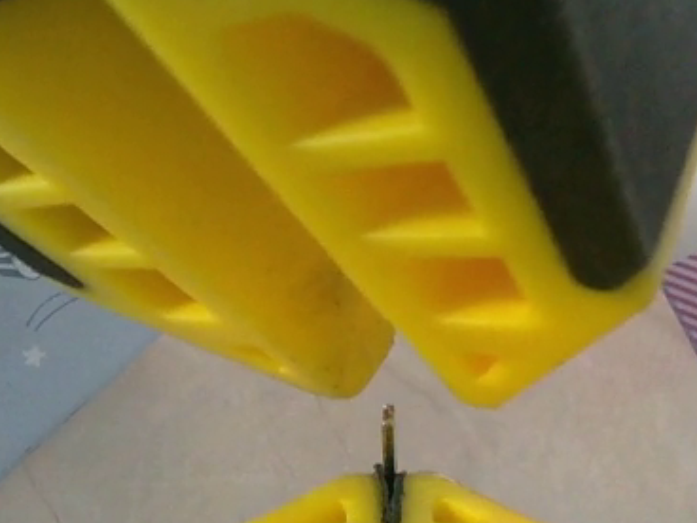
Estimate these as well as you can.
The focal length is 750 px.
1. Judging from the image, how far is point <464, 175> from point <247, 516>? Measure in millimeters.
285
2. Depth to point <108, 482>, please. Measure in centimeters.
28.0
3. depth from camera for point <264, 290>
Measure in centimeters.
7.9
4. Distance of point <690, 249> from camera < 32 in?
yes
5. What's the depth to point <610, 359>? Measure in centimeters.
47.4
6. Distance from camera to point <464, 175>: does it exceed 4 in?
no
